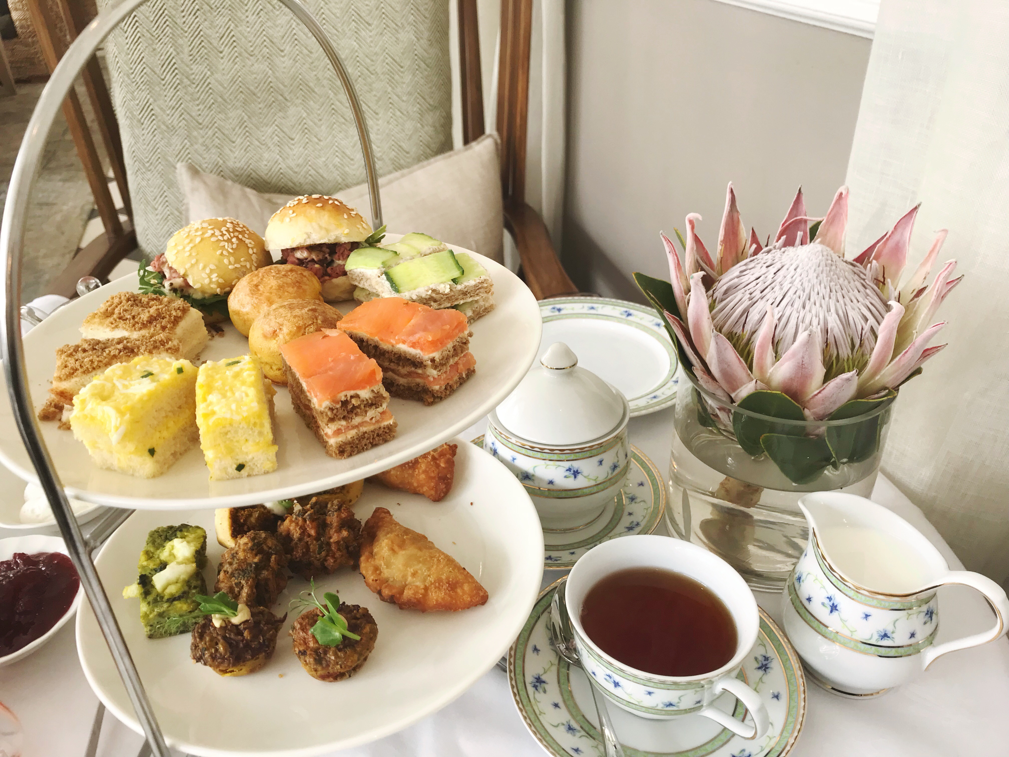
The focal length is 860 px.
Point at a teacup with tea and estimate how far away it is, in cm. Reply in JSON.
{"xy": [666, 630], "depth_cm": 44.9}
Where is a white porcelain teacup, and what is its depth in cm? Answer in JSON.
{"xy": [670, 686], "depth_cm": 40.0}
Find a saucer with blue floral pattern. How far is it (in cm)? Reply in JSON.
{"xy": [614, 517], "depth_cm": 55.9}
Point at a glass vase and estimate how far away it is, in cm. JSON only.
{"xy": [761, 481], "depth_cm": 48.3}
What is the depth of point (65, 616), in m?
0.47
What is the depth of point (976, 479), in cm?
54.6
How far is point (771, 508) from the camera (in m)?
0.49
